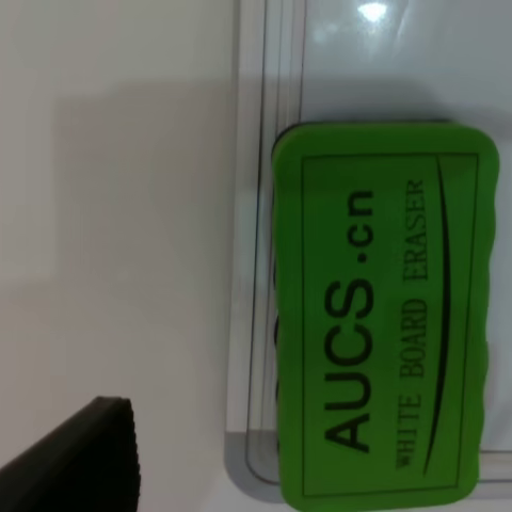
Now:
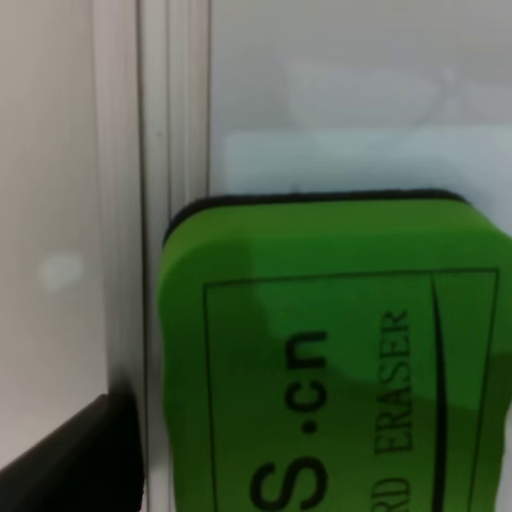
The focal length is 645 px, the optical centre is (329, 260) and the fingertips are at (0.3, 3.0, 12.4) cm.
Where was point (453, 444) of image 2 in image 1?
[454, 275]
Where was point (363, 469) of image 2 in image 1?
[396, 291]
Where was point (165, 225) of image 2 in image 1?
[274, 140]
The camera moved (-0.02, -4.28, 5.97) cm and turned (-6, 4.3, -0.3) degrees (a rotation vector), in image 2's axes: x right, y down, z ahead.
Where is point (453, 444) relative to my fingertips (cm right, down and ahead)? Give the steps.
Match in image 1: (454, 275)
Lens distortion: small
With the camera's turn undone = (454, 275) rotated by (6, -4.3, 0.3) degrees = (405, 208)
Shift in y = 208 - 444 = -236 px
Pixels from centre = 208 - 260 = -52 px
Depth = (focal length × move down - pixels from centre × move ahead) / shift = (645 × (-4.28) - (-52) × 5.97) / (-236) = (-2760.6 - (-310.44)) / (-236) = -2450.16 / (-236) = 10.4 cm
Right of the camera = (x - centre x) × depth / focal length = (453 - 329) × 10.4 / 645 = 2.0 cm
Down from the camera = (y - centre y) × depth / focal length = (444 - 260) × 10.4 / 645 = 3.0 cm
Offset = (right, down, depth) - fingertips = (2.0, 3.0, 10.4) - (0.3, 3.0, 12.4) = (1.7, 0.0, -2.0) cm
Between the fingers? yes
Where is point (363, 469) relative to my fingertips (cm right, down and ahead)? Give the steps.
Match in image 1: (396, 291)
Lens distortion: small
With the camera's turn undone = (396, 291) rotated by (6, -4.3, 0.3) degrees = (347, 224)
Shift in y = 224 - 469 = -245 px
Pixels from centre = 224 - 260 = -36 px
Depth = (focal length × move down - pixels from centre × move ahead) / shift = (645 × (-4.28) - (-36) × 5.97) / (-245) = (-2760.6 - (-214.92)) / (-245) = -2545.68 / (-245) = 10.4 cm
Right of the camera = (x - centre x) × depth / focal length = (363 - 329) × 10.4 / 645 = 0.5 cm
Down from the camera = (y - centre y) × depth / focal length = (469 - 260) × 10.4 / 645 = 3.4 cm
Offset = (right, down, depth) - fingertips = (0.5, 3.4, 10.4) - (0.3, 3.0, 12.4) = (0.2, 0.4, -2.0) cm
Between the fingers? yes
